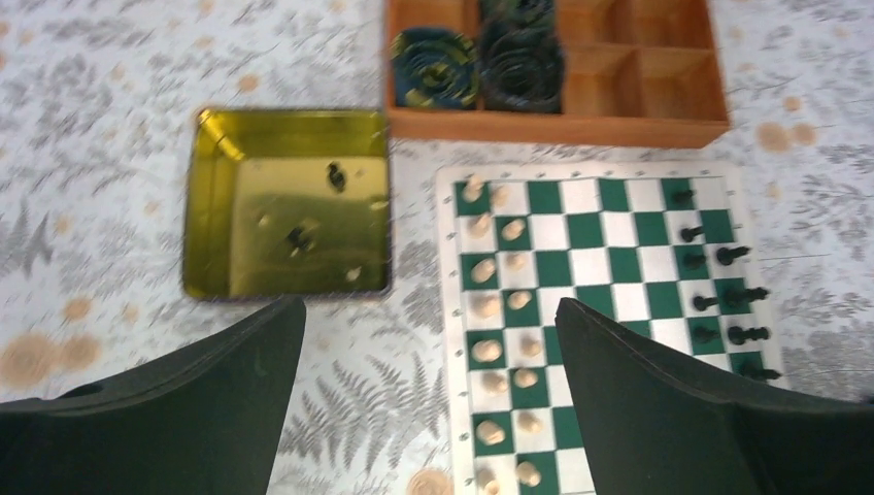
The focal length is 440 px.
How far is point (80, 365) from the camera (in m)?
0.377
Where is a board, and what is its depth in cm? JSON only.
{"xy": [602, 248], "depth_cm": 44.6}
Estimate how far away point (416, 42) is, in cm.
42.2
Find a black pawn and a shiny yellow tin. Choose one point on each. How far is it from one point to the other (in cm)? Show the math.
Black pawn: at (727, 255), depth ≈ 44.8 cm
Shiny yellow tin: at (287, 216), depth ≈ 42.1 cm
Difference across the image ≈ 44.0 cm
Depth difference = 44.8 - 42.1 = 2.7 cm
Straight-line distance = √(difference across the image² + depth difference²) = √(44.0² + 2.7²) = 44.1 cm
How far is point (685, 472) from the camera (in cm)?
7.4
